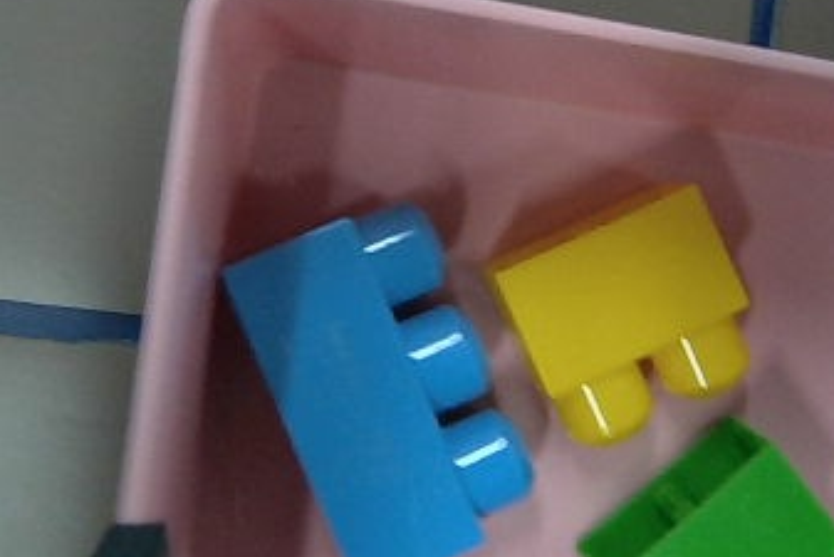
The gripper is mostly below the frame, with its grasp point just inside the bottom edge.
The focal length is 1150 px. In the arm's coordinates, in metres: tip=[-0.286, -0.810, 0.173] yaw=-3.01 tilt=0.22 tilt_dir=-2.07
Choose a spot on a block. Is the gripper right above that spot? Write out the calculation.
Block: pixel (365, 379)
Where the gripper would land: (419, 375)
Offset right in the image ≈ -0.014 m
Offset up in the image ≈ 0.000 m
Image right, in the arm's axes = (cos(yaw), sin(yaw)) = (cos(-3.01), sin(-3.01)) = (-0.991, -0.131)
Image up, in the arm's axes = (-sin(yaw), cos(yaw)) = (0.131, -0.991)
Move = offset right × image right + offset up × image up = -0.014 × (-0.991, -0.131) + 0.000 × (0.131, -0.991) = (0.014, 0.002) m
Target = tip + move = (-0.286, -0.810) + (0.014, 0.002) = (-0.272, -0.808) m
Length of the move = √(0.014² + 0.002²) = 0.014 m
Lined up (within 0.02 m)? 0.014 < 0.02, so yes
